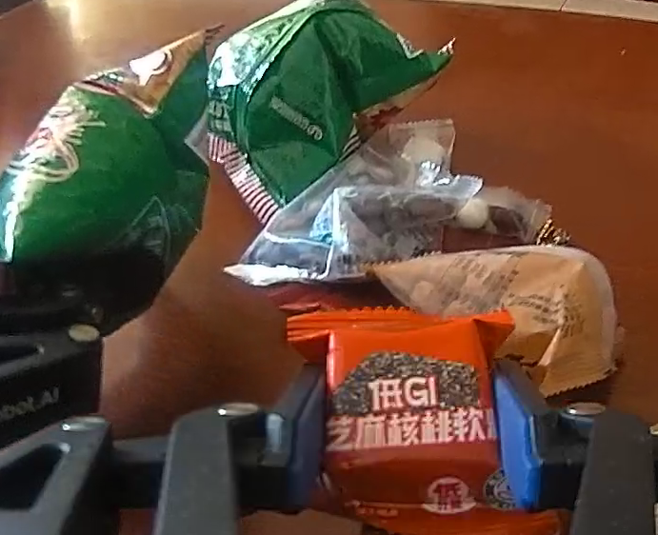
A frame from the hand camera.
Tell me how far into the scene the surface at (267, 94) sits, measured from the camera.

about 12.7 inches

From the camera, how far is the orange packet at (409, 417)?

about 4.4 inches

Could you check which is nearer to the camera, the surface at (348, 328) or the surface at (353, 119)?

the surface at (348, 328)

